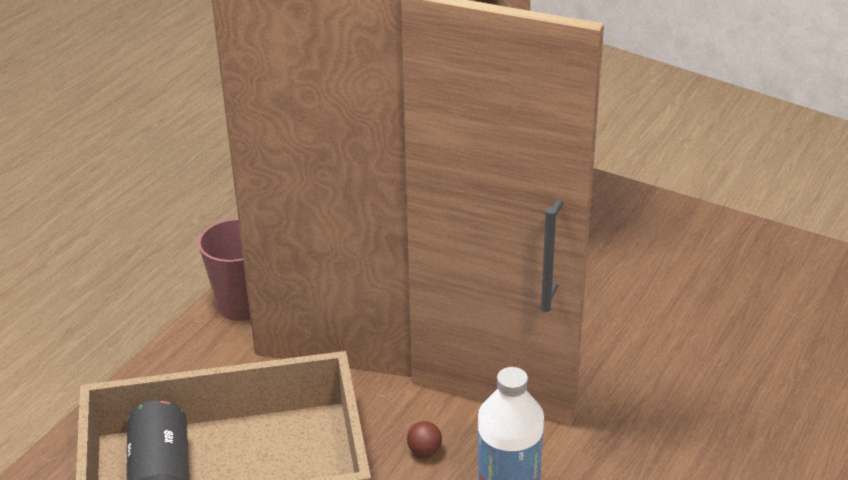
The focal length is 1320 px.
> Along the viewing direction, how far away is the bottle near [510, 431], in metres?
1.3
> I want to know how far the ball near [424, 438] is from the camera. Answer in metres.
1.5
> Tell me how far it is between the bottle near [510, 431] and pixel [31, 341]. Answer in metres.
2.0
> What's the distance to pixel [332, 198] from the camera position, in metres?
1.5
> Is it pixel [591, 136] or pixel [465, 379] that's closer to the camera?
pixel [591, 136]
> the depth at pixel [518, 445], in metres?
1.3
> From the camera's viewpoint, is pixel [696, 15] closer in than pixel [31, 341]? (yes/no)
No.
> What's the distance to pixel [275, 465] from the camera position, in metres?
1.5
